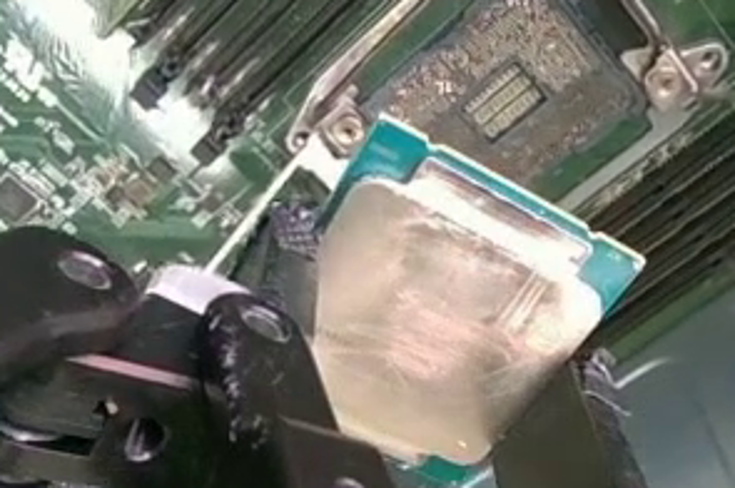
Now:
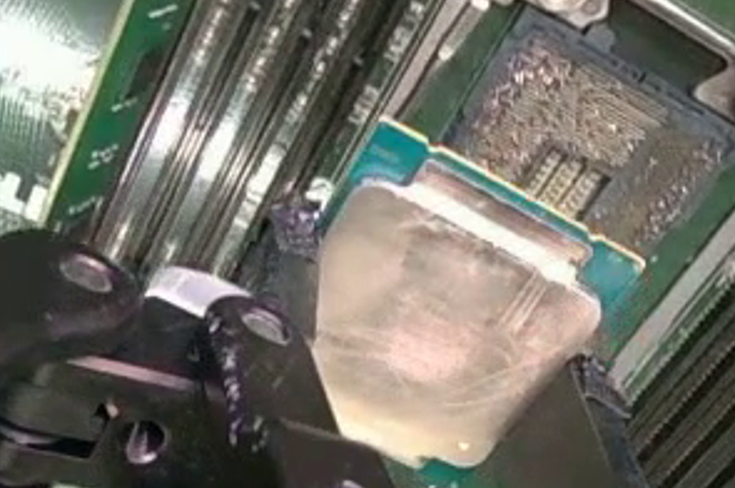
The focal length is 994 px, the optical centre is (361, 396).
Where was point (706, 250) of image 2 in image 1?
[594, 176]
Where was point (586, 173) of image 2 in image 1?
[532, 89]
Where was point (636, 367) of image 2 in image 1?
hidden
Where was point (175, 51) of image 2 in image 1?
out of view
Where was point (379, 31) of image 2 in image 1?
out of view
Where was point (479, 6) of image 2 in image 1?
out of view
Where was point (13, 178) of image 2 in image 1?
out of view
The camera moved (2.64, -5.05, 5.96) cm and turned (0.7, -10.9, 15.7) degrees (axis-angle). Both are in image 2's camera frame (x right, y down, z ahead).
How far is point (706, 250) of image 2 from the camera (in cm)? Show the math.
Same point in image 1: (594, 176)
Lens distortion: small
Corrected for the turn = (594, 176) rotated by (-0.7, 10.9, -15.7) degrees = (729, 91)
Disparity in y = 91 - 250 = -159 px
Pixels from centre = 91 - 396 = -305 px
Depth = (focal length · move down - pixels from centre · move ahead) / disparity = (994 · (-5.05) - (-305) · 5.96) / (-159) = (-5019.7 - (-1817.8)) / (-159) = -3201.9 / (-159) = 20.1 cm
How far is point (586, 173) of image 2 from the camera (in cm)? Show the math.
Same point in image 1: (532, 89)
Lens distortion: small
Corrected for the turn = (532, 89) rotated by (-0.7, 10.9, -15.7) degrees = (638, 26)
Disparity in y = 26 - 173 = -147 px
Pixels from centre = 26 - 396 = -370 px
Depth = (focal length · move down - pixels from centre · move ahead) / disparity = (994 · (-5.05) - (-370) · 5.96) / (-147) = (-5019.7 - (-2205.2)) / (-147) = -2814.5 / (-147) = 19.1 cm
